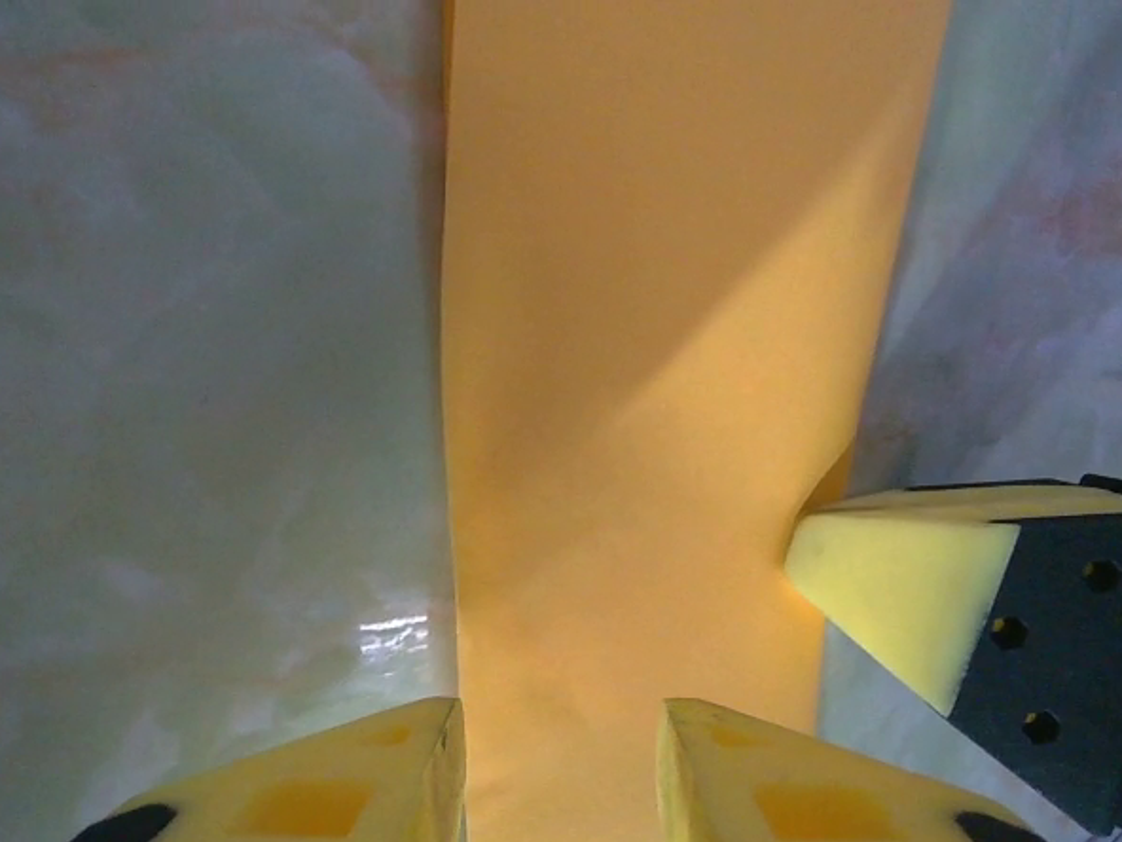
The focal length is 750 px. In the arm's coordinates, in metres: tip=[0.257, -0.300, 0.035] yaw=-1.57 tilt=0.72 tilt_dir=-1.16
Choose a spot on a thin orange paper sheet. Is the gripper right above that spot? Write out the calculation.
Thin orange paper sheet: pixel (679, 175)
Going straight down, the gripper lands at: (470, 625)
Offset right in the picture ≈ 0.037 m
Offset up in the picture ≈ 0.066 m
Picture right, in the arm's axes = (cos(yaw), sin(yaw)) = (cos(-1.57), sin(-1.57)) = (0.001, -1.000)
Picture up, in the arm's axes = (-sin(yaw), cos(yaw)) = (1.000, 0.001)
Move = offset right × picture right + offset up × picture up = 0.037 × (0.001, -1.000) + 0.066 × (1.000, 0.001) = (0.066, -0.037) m
Goal = tip + move = (0.257, -0.300) + (0.066, -0.037) = (0.323, -0.337) m
Distance to move = √(0.066² + (-0.037)²) = 0.076 m
Lined up (within 0.02 m)? 0.076 ≥ 0.02, so no
